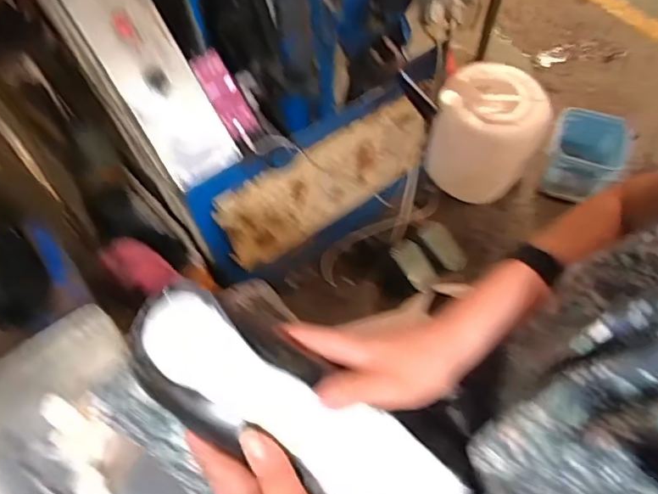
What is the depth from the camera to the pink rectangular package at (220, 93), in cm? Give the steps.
Edges: (197, 56), (251, 147)
True span across the view: about 19.9 cm
Span in the image = sqrt((251 - 197)^2 + (147 - 56)^2) = 106 px
Focal length: about 510 px
Depth = focal length * true span / span in the image = 510 * 19.9 / 106 = 95.7 cm
